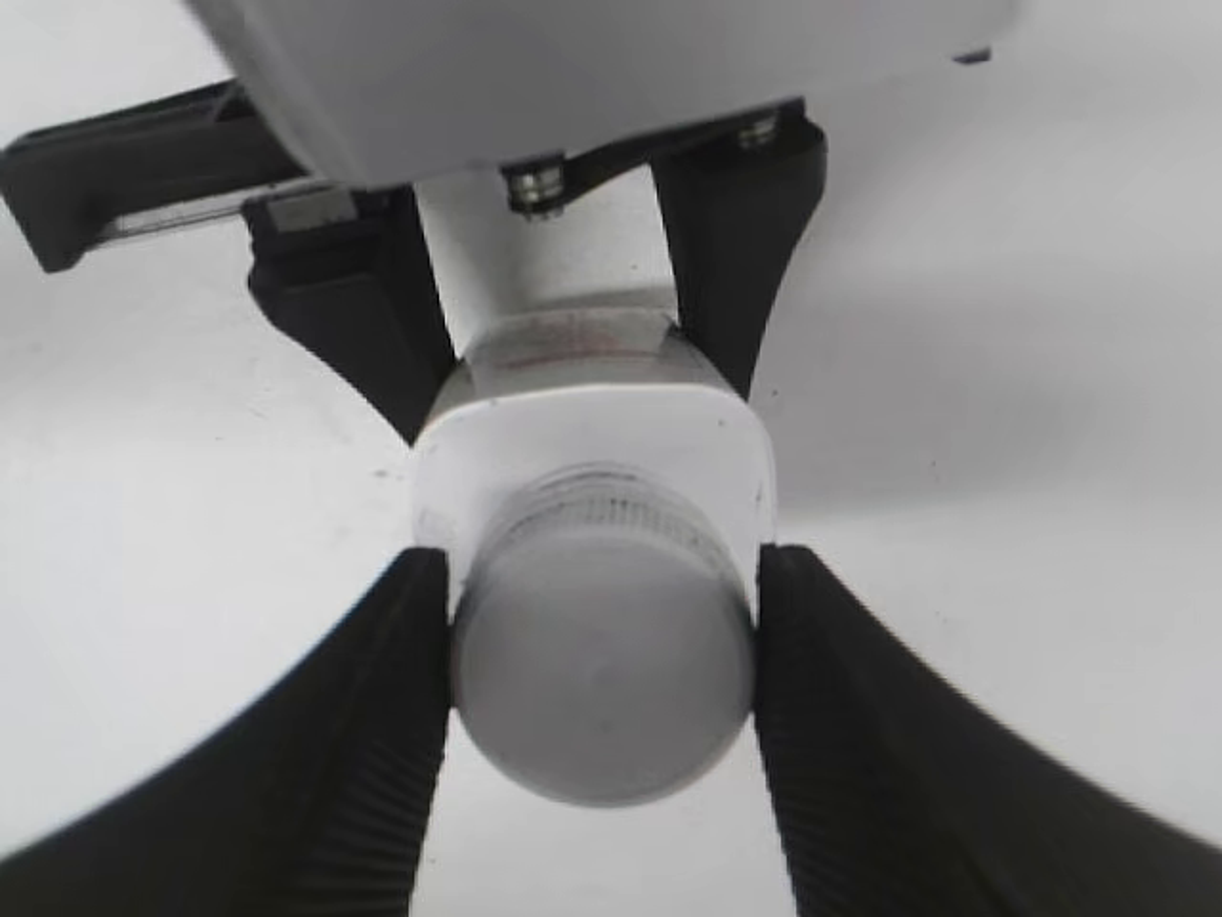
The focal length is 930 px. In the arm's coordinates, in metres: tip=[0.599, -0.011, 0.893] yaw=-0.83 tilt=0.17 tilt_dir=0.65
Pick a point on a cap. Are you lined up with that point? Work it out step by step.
Cap: pixel (602, 669)
Where the gripper would land: (606, 620)
Gap right in the picture ~ -0.001 m
Gap up in the picture ~ -0.001 m
Picture right, in the arm's axes = (cos(yaw), sin(yaw)) = (cos(-0.83), sin(-0.83)) = (0.675, -0.738)
Picture up, in the arm's axes = (-sin(yaw), cos(yaw)) = (0.738, 0.675)
Move = gap right * picture right + gap up * picture up = -0.001 * (0.675, -0.738) + (-0.001) * (0.738, 0.675) = (-0.001, 0.000) m
Target = tip + move = (0.599, -0.011) + (-0.001, 0.000) = (0.598, -0.011) m
Distance to move = sqrt((-0.001)**2 + 0.000**2) = 0.001 m
Lined up (within 0.02 m)? 0.001 < 0.02, so yes
